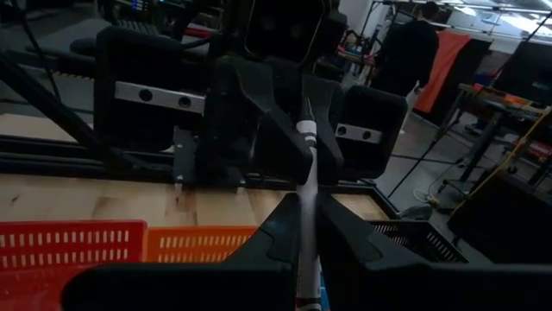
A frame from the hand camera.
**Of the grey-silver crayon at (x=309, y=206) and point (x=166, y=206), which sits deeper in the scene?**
Point (x=166, y=206).

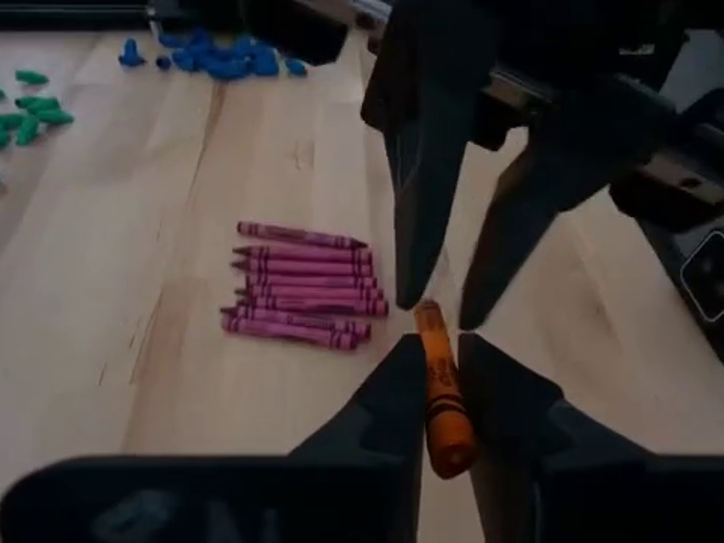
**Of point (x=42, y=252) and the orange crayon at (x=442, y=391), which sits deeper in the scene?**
Point (x=42, y=252).

